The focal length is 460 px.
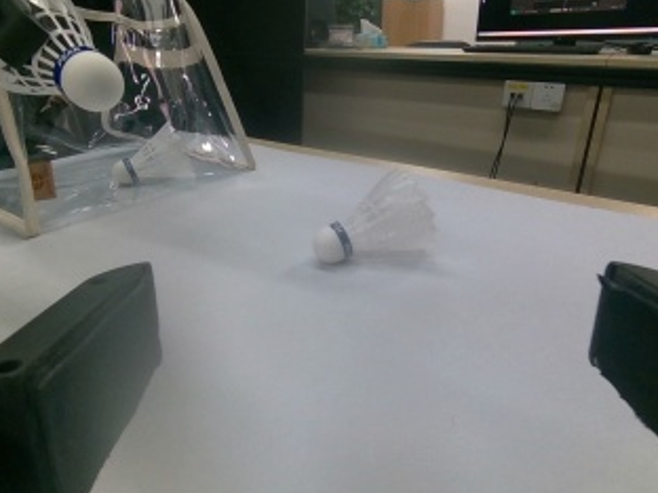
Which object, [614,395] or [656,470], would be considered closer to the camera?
[656,470]

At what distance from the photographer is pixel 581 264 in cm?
31.5

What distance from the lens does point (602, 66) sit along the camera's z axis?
3.872 ft

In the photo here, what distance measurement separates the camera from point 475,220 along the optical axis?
390 millimetres

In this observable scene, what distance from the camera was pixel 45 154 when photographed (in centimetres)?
39.9

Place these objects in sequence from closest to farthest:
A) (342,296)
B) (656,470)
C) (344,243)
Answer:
(656,470) → (342,296) → (344,243)

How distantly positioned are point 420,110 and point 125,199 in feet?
4.11

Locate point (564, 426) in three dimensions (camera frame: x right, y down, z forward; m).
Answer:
(0.097, 0.074, 0.187)

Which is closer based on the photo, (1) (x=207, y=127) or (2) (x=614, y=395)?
(2) (x=614, y=395)

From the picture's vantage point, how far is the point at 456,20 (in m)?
2.30

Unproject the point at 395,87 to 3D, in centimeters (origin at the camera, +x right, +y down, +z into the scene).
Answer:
(22.3, -53.6, 154.1)

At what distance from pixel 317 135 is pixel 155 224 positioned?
1.47 m

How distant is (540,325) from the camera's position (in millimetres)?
252

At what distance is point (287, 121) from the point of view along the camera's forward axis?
50.35 inches

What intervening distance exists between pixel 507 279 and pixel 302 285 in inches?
5.25

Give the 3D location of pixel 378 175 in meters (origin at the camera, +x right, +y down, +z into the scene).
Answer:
(0.054, -0.077, 0.504)

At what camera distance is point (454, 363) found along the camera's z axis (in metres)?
0.22

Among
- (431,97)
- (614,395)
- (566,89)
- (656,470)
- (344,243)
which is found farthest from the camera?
(431,97)

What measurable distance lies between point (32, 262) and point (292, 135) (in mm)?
1027

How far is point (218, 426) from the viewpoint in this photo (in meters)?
0.19

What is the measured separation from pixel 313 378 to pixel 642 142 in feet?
4.36

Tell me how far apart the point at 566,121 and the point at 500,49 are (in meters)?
0.30

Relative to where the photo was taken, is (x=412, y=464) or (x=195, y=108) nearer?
(x=412, y=464)
